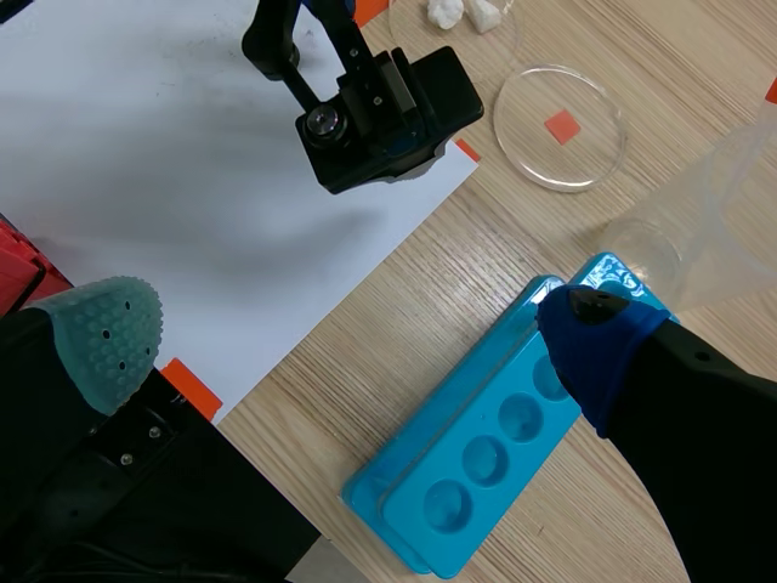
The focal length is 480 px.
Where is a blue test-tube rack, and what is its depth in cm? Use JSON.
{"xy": [487, 454], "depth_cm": 22.1}
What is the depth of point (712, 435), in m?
0.068
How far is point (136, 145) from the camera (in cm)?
26.1
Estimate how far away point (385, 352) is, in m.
0.258
